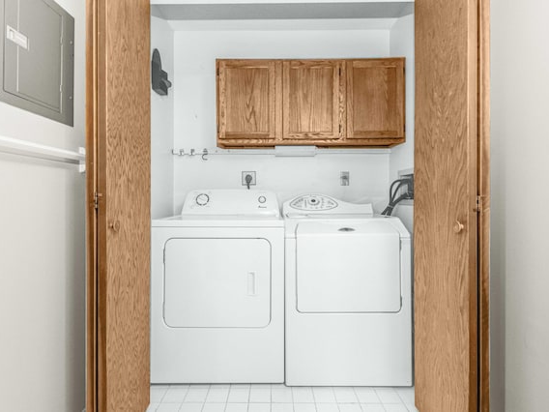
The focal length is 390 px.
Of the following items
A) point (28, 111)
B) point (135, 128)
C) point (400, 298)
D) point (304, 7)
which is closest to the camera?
point (28, 111)

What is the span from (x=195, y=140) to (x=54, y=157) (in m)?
1.63

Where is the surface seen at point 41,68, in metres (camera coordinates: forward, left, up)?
(1.29, 0.77, 0.45)

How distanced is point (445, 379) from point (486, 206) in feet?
2.29

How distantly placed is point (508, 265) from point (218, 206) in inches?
70.3

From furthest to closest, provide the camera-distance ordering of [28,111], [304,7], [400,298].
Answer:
[304,7] → [400,298] → [28,111]

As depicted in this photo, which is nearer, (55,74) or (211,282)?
(55,74)

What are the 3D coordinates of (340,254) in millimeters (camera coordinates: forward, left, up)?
(2116, -358, -264)

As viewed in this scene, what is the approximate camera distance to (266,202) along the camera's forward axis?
2.73 metres

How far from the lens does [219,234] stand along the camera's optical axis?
2.14 metres

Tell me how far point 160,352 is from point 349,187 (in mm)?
1714

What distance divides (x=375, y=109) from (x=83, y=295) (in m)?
2.06

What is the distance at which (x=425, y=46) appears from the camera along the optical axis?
171 centimetres

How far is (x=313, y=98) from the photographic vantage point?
2.62m

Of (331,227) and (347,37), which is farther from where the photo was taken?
(347,37)

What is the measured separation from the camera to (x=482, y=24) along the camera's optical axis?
128 centimetres

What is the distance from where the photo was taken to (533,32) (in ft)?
4.34

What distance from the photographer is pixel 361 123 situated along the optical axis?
2641mm

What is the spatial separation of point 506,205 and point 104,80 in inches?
59.5

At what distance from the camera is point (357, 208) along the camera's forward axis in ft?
9.02

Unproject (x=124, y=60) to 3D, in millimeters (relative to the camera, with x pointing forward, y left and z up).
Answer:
(1513, 581, 562)

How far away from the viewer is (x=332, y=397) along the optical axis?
6.71ft
